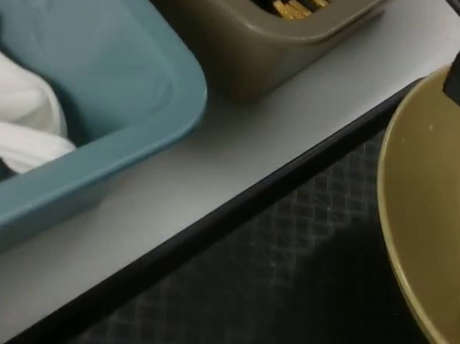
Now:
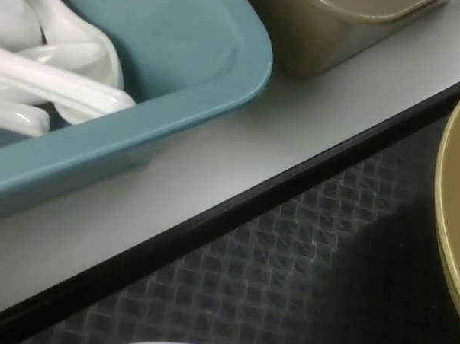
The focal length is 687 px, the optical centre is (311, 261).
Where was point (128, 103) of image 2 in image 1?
[69, 148]
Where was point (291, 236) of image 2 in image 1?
[249, 259]
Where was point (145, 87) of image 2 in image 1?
[88, 128]
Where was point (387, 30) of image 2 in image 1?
[326, 46]
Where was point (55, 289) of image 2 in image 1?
[16, 340]
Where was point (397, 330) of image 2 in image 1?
[363, 341]
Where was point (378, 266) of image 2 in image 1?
[338, 280]
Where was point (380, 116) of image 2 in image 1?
[327, 131]
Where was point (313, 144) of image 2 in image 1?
[263, 165]
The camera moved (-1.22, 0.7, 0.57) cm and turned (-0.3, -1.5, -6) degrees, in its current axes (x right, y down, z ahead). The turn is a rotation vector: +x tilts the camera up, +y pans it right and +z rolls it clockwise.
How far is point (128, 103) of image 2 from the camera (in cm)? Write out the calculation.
Match in image 1: (69, 148)
Lens distortion: small
Without the rotation = (69, 148) rotated by (0.3, 1.5, 6) degrees = (102, 122)
Parallax in x = 102 − 128 = -26 px
Pixels from centre = 102 − 311 = -209 px
Depth = (focal length × move right − pixels from centre × move ahead) / parallax = (687 × (-1.22) − (-209) × 0.57) / (-26) = (-838.14 − (-119.13)) / (-26) = -719.01 / (-26) = 27.7 cm
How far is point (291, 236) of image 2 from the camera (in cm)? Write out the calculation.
Match in image 1: (249, 259)
Lens distortion: small
Without the rotation = (249, 259) rotated by (0.3, 1.5, 6) degrees = (268, 250)
Parallax in x = 268 − 291 = -23 px
Pixels from centre = 268 − 311 = -43 px
Depth = (focal length × move right − pixels from centre × move ahead) / parallax = (687 × (-1.22) − (-43) × 0.57) / (-23) = (-838.14 − (-24.51)) / (-23) = -813.63 / (-23) = 35.4 cm
